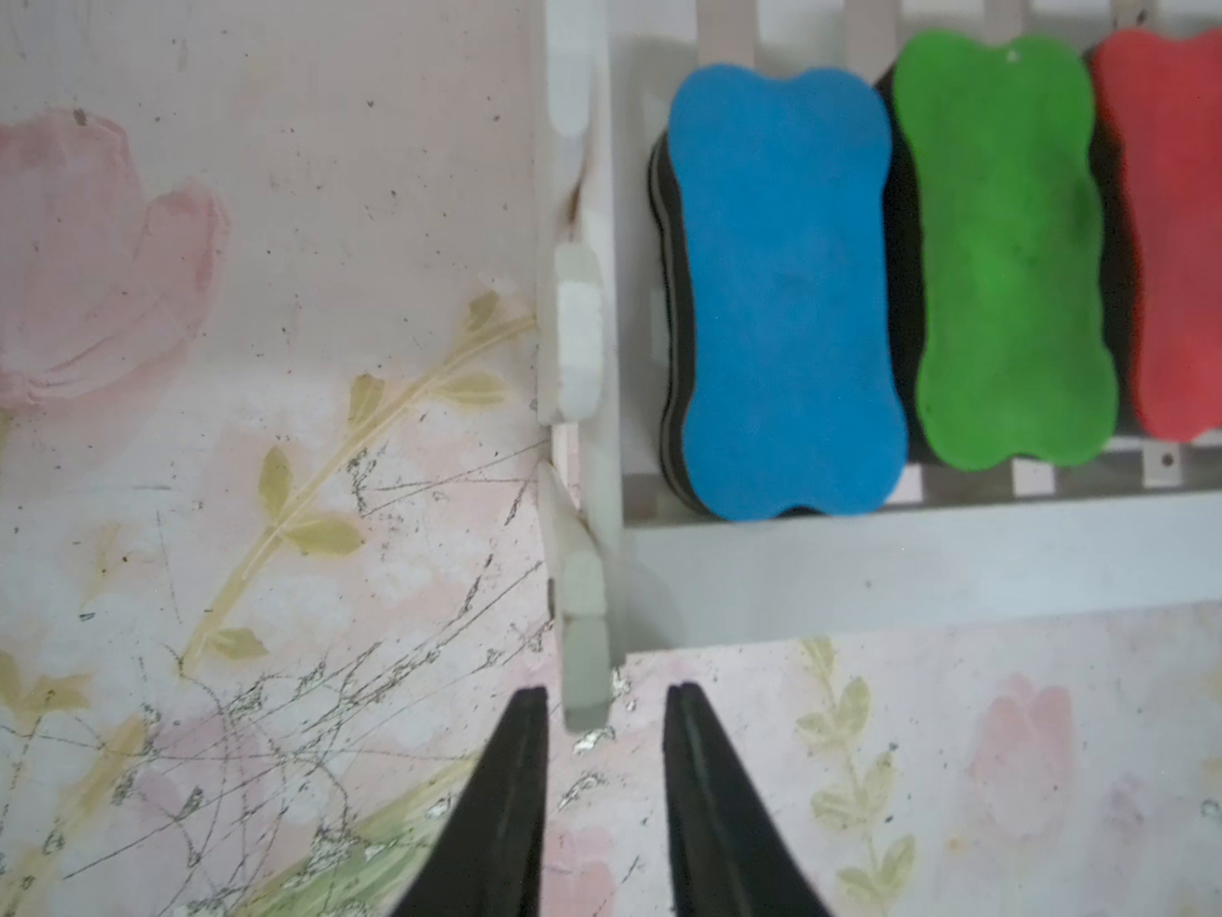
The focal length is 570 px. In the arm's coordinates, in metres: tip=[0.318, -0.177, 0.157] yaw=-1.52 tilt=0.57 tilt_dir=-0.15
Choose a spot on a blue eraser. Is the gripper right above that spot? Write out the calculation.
Blue eraser: at (782, 290)
Going straight down, the gripper lands at: (607, 719)
Error right in the picture ≈ 0.027 m
Error up in the picture ≈ 0.067 m
Picture right, in the arm's axes = (cos(yaw), sin(yaw)) = (cos(-1.52), sin(-1.52)) = (0.051, -0.999)
Picture up, in the arm's axes = (-sin(yaw), cos(yaw)) = (0.999, 0.051)
Move = error right × picture right + error up × picture up = 0.027 × (0.051, -0.999) + 0.067 × (0.999, 0.051) = (0.068, -0.024) m
New position = tip + move = (0.318, -0.177) + (0.068, -0.024) = (0.386, -0.201) m
Distance to move = √(0.068² + (-0.024)²) = 0.072 m
Lined up (within 0.02 m)? 0.072 ≥ 0.02, so no
